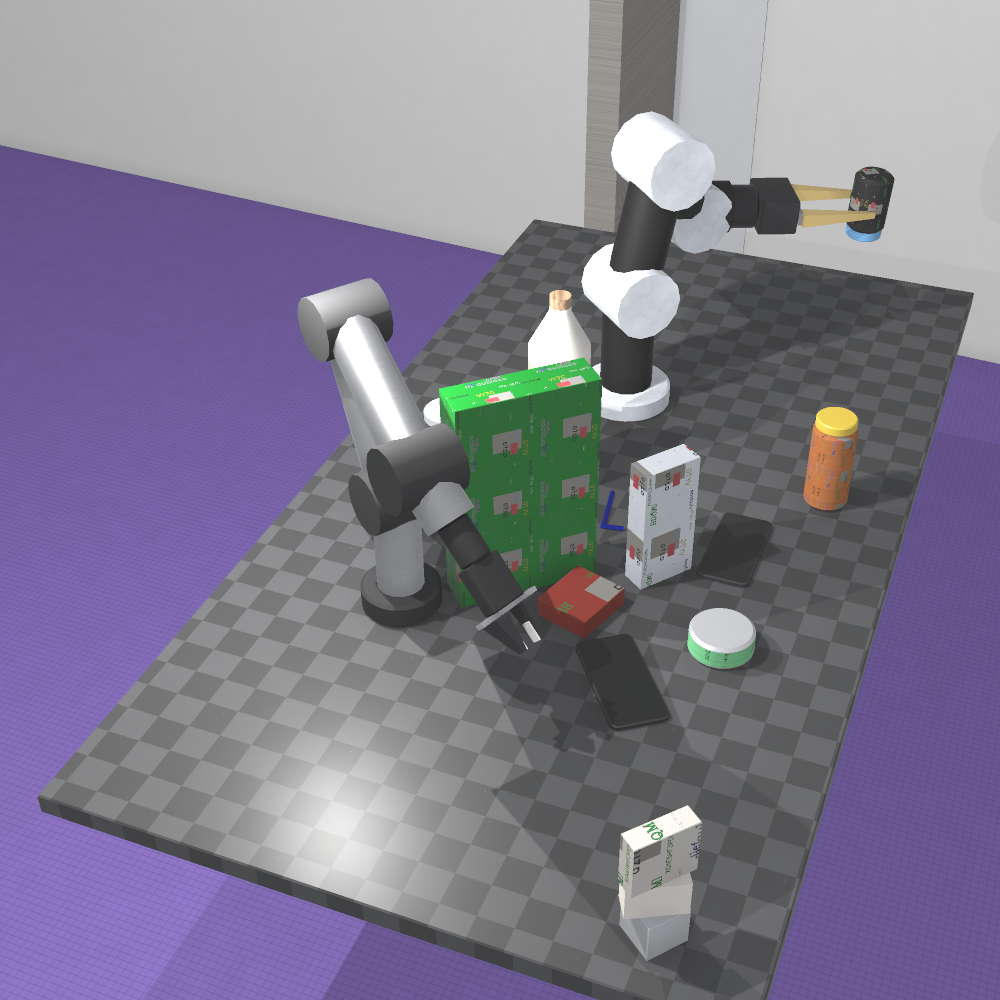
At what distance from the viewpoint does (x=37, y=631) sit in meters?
3.21

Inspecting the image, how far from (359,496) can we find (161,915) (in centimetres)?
115.0

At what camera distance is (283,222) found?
4832mm

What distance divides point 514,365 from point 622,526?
0.47 m

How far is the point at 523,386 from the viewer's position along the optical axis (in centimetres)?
180.4

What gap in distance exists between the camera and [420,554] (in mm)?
1896

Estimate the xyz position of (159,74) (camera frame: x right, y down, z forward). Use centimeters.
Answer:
(-113.3, -141.6, 485.3)

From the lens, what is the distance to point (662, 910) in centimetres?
147.8

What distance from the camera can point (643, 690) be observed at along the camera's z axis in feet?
5.93

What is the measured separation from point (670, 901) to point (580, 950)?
11.6 centimetres

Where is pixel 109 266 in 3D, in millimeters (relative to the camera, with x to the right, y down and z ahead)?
(-1230, -736, 4594)

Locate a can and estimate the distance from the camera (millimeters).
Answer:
(721, 638), 1842 millimeters

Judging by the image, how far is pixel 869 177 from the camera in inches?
90.77

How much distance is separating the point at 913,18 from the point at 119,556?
7.758 feet

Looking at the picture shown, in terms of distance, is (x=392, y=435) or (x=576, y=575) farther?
(x=576, y=575)

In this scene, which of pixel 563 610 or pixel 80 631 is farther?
pixel 80 631

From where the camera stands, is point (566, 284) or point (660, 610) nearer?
point (660, 610)

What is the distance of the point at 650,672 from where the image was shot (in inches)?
72.59
